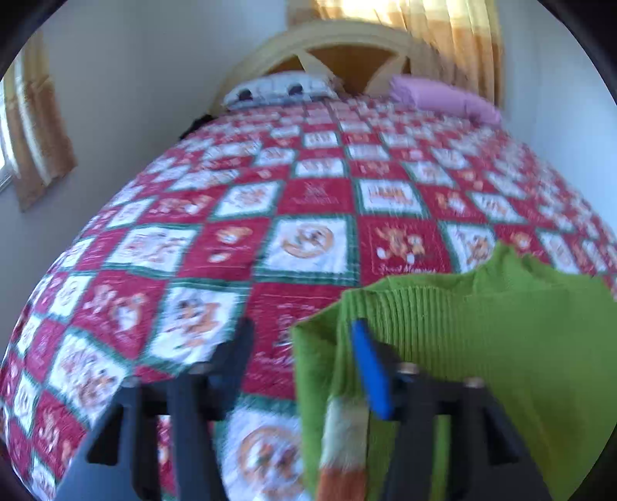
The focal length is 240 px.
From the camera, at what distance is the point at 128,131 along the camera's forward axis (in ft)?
3.283

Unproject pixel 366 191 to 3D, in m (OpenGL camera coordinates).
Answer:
(0.081, 0.090, -0.279)

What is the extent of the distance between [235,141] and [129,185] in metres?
0.308

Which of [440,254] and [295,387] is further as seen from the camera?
[440,254]

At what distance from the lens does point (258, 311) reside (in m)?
0.182

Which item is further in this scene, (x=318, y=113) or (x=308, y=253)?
(x=318, y=113)

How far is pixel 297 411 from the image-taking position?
5.00 inches

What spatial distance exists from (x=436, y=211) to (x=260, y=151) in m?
0.367

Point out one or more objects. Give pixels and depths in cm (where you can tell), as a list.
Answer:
- patterned pillow (278, 89): 89.4 cm
- headboard (339, 42)
- pink pillow (443, 98): 69.3 cm

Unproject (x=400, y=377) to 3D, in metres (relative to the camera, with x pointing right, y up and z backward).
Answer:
(0.035, -0.040, -0.071)

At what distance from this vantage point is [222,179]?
367 mm

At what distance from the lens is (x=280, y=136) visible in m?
0.524

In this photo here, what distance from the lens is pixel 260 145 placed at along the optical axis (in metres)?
0.482

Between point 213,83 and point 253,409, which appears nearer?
point 253,409

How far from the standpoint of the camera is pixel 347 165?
0.345 meters

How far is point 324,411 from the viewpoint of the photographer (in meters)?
0.108

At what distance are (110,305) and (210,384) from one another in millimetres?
224

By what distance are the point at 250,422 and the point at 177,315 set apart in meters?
0.114
